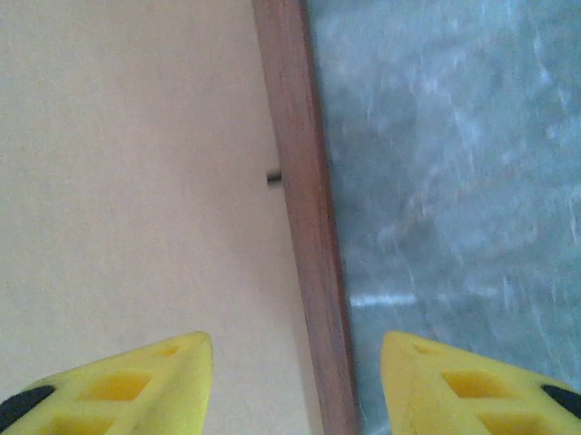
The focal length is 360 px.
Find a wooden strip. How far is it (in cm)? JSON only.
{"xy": [281, 18], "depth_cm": 12.1}
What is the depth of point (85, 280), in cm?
18.0
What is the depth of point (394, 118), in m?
0.13
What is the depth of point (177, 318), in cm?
17.5
